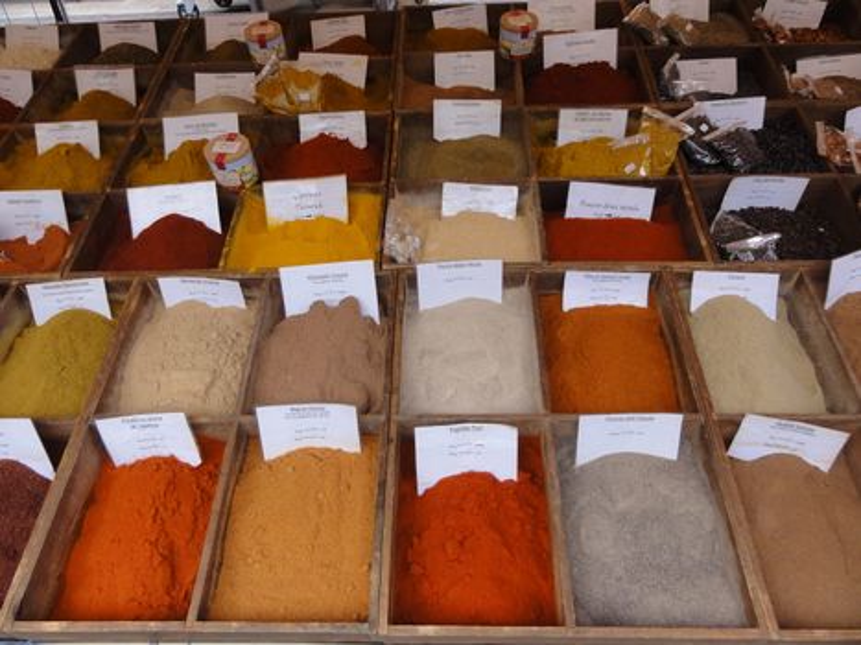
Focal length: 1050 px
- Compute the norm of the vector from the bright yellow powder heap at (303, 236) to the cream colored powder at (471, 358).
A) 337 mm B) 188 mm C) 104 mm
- A) 337 mm
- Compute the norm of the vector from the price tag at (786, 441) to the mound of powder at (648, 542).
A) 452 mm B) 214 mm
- B) 214 mm
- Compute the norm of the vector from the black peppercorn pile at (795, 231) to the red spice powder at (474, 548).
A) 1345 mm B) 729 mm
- B) 729 mm
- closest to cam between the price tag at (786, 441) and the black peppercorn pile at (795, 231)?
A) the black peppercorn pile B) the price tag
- B) the price tag
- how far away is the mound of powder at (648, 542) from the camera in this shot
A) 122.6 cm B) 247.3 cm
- A) 122.6 cm
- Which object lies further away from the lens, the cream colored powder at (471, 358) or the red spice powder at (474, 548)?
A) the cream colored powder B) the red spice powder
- A) the cream colored powder
